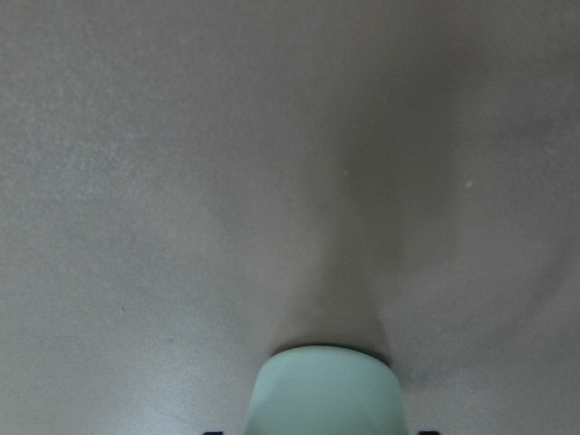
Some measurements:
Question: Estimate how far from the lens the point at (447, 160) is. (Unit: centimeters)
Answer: approximately 9.4 cm

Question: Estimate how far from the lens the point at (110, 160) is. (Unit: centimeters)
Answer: approximately 10.5 cm

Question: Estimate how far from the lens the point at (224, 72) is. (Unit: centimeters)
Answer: approximately 8.4 cm

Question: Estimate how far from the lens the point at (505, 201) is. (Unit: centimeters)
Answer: approximately 10.0 cm

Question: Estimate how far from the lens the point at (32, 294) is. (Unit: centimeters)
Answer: approximately 15.8 cm

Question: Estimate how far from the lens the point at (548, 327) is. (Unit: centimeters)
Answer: approximately 13.6 cm

